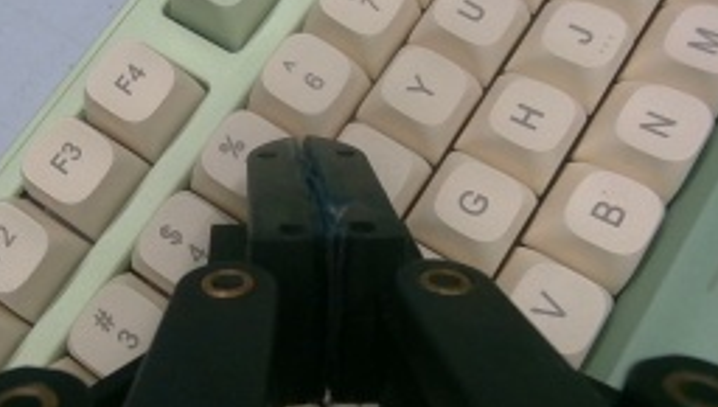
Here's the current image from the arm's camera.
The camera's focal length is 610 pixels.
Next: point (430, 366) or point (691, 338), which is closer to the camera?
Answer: Point (430, 366)
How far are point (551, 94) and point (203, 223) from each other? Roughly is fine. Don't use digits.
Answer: Sixty-five millimetres
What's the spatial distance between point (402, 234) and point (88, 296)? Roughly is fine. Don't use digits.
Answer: Fifty-nine millimetres
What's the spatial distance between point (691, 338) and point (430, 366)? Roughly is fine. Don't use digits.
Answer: Fifty-four millimetres
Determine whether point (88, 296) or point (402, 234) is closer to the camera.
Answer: Point (402, 234)
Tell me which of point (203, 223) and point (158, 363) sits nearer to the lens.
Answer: Point (158, 363)
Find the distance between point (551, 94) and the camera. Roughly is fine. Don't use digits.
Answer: One hundred fourteen millimetres
